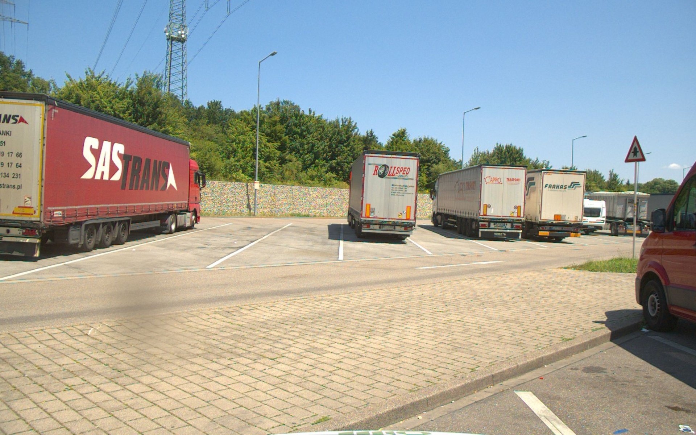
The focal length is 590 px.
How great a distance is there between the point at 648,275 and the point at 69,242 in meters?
14.4

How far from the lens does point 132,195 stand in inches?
813

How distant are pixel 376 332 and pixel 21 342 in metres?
3.74

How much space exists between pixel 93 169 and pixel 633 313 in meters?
15.0

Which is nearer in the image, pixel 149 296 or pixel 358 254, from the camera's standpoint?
pixel 149 296

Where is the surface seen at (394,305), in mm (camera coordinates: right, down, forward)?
(602, 1295, 8678)

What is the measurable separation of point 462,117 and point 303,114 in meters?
21.1

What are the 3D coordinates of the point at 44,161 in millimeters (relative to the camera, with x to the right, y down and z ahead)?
(-7695, -1240, 14542)

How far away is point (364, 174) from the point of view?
26.7 m

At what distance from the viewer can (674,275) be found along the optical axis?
7.71 meters

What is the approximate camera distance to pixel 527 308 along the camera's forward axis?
8901 mm

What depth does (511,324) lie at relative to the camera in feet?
25.1

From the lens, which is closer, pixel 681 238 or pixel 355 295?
pixel 681 238

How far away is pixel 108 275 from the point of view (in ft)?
44.0

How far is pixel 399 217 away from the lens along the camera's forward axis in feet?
87.9

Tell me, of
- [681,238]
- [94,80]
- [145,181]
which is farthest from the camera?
[94,80]

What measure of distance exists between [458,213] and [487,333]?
31.2 meters

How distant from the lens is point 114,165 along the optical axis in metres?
19.0

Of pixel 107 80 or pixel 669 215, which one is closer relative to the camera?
pixel 669 215

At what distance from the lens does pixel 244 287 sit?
1138 centimetres

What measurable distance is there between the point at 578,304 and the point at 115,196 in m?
15.1

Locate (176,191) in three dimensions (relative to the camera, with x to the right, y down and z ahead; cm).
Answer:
(-786, -93, 2595)

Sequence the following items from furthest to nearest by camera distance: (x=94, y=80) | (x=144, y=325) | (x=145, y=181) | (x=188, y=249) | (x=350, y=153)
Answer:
(x=350, y=153) → (x=94, y=80) → (x=145, y=181) → (x=188, y=249) → (x=144, y=325)
